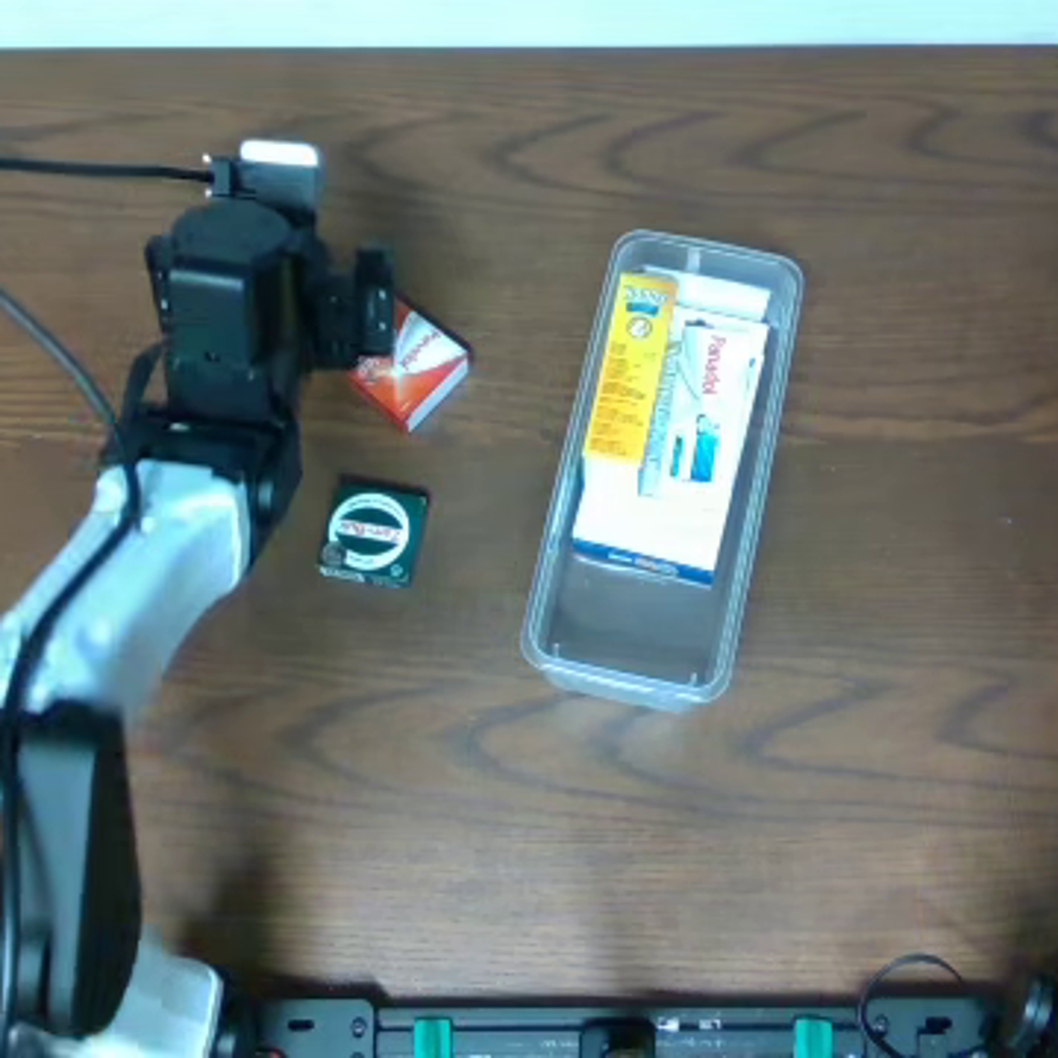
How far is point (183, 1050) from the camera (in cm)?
65.8
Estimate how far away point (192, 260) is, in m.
0.630
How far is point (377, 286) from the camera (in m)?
0.792
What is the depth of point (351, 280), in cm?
76.0
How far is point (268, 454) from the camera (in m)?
0.649
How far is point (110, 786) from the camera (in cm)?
45.6
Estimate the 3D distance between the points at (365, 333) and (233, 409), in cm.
16.0
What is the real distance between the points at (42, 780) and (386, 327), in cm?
42.2
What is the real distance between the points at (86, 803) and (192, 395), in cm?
27.3
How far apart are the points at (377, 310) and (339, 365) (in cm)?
4.0
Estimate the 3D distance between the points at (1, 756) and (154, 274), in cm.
38.4
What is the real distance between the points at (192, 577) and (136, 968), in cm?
17.4
